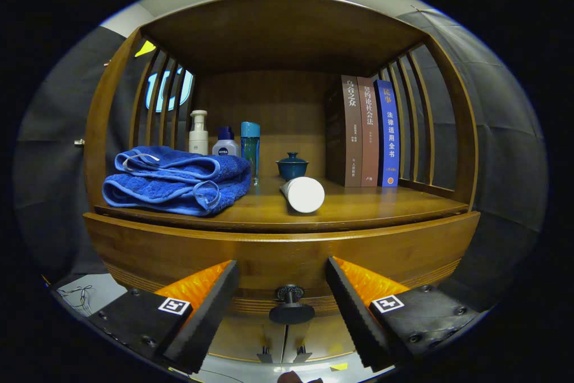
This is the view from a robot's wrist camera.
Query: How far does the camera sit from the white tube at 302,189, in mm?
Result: It's 181 mm away.
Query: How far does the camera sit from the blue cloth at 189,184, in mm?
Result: It's 176 mm away.
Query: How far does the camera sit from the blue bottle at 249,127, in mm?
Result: It's 345 mm away.
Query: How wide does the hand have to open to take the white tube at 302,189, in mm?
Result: The white tube at 302,189: about 37 mm.
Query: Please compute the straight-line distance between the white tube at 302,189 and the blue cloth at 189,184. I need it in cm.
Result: The distance is about 11.7 cm.
